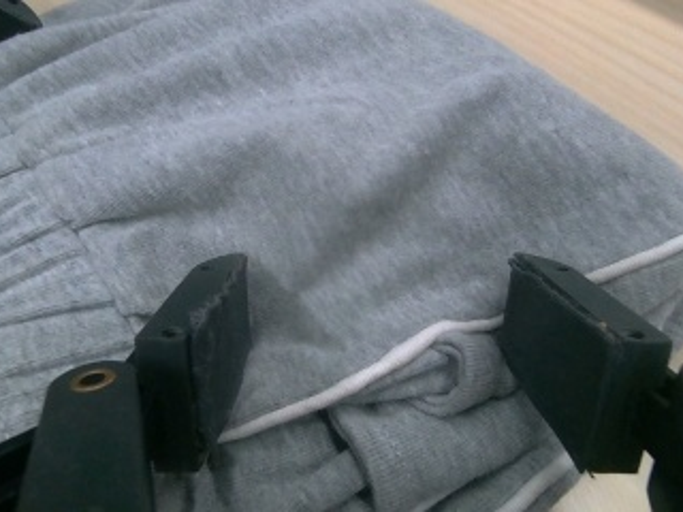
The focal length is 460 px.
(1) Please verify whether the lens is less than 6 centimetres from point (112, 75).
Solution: No.
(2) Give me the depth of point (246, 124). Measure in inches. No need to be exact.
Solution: Roughly 4 inches.
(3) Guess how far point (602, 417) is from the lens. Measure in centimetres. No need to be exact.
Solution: Roughly 7 centimetres.
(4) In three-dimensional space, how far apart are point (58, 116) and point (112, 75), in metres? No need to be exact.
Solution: Roughly 0.02 metres.
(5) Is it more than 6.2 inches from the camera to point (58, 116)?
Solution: No.
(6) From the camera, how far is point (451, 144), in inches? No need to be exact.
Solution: Roughly 4 inches.
